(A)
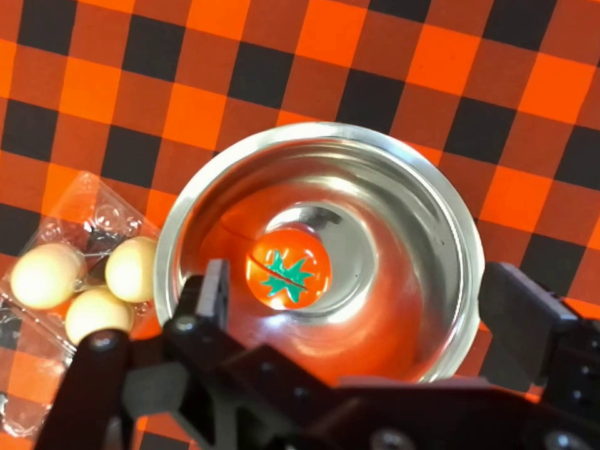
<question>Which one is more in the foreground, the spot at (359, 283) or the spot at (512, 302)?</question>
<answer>spot at (512, 302)</answer>
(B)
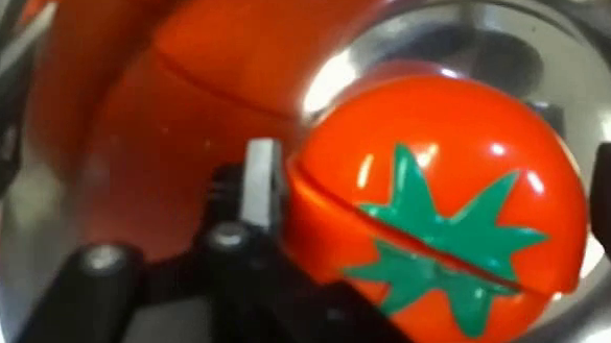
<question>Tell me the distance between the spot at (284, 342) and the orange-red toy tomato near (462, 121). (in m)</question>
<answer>0.059</answer>
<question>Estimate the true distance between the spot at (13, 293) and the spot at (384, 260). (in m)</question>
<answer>0.064</answer>
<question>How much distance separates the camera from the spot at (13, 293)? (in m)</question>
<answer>0.131</answer>
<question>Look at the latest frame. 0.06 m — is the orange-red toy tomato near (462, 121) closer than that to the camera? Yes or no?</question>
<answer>no</answer>
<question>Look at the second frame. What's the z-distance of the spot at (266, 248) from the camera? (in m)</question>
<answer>0.121</answer>
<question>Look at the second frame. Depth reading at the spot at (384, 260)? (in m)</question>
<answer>0.138</answer>
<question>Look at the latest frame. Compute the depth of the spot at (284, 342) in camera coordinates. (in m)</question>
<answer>0.098</answer>
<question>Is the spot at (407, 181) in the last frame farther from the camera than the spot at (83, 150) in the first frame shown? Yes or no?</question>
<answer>no</answer>
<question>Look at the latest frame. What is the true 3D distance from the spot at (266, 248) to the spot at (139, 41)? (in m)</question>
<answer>0.051</answer>
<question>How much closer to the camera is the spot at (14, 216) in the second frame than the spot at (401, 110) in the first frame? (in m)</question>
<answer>0.201</answer>
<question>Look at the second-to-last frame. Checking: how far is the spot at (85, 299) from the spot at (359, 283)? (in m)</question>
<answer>0.197</answer>
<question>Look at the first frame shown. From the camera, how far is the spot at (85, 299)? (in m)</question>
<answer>0.311</answer>
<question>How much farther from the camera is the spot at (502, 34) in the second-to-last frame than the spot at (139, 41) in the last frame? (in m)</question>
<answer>0.179</answer>
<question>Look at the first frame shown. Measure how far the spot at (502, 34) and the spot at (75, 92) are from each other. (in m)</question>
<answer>0.306</answer>
